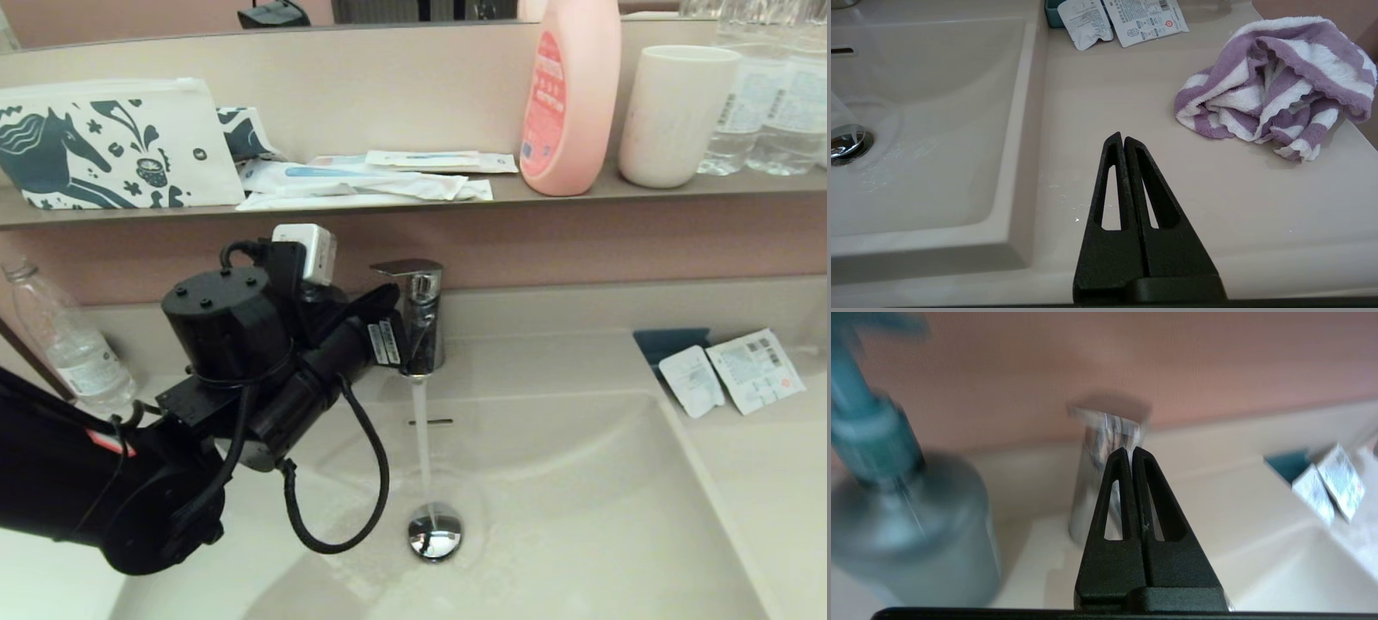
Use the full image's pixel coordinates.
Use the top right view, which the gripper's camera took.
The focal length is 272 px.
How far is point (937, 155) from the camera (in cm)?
34.3
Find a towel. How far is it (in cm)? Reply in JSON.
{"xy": [1275, 85], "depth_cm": 27.7}
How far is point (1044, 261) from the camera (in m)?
0.233
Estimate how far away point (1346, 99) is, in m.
0.252
